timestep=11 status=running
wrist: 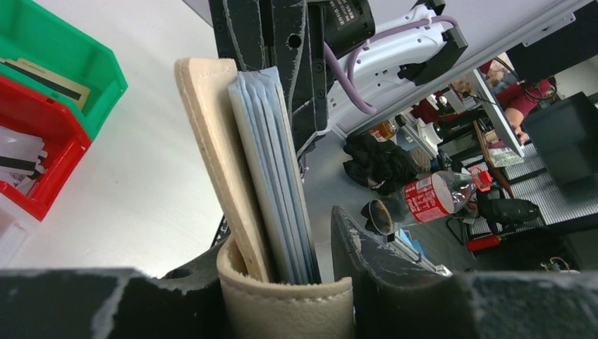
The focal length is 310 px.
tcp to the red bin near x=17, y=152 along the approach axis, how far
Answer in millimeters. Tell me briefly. I'd say 170 millimeters.
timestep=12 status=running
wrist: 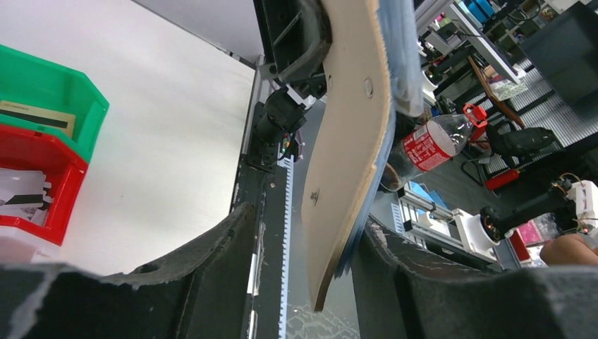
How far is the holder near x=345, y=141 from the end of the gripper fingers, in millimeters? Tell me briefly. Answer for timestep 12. That's about 49 millimeters.
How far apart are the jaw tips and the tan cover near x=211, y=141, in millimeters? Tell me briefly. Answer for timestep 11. 90 millimeters.
